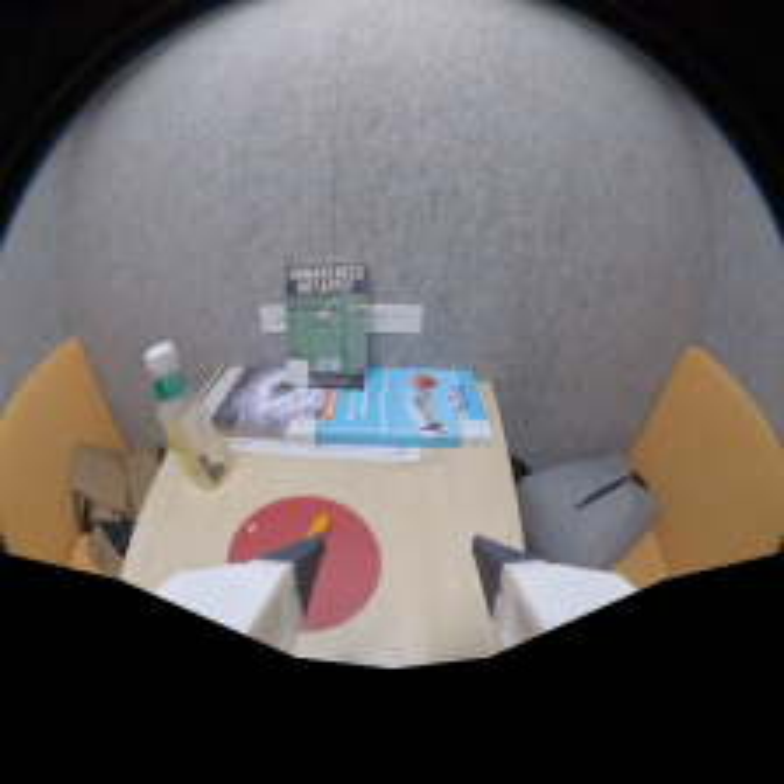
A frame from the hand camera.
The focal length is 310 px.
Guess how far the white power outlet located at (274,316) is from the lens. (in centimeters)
Approximately 52.1 centimeters.
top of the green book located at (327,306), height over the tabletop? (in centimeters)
It reaches 21.1 centimeters.
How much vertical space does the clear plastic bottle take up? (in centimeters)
Its top is 19.9 centimeters up.
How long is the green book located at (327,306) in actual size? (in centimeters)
20.0 centimeters end to end.
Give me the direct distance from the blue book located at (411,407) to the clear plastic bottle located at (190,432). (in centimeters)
I get 32.1 centimeters.
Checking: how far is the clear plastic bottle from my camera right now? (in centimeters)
Its depth is about 30.3 centimeters.
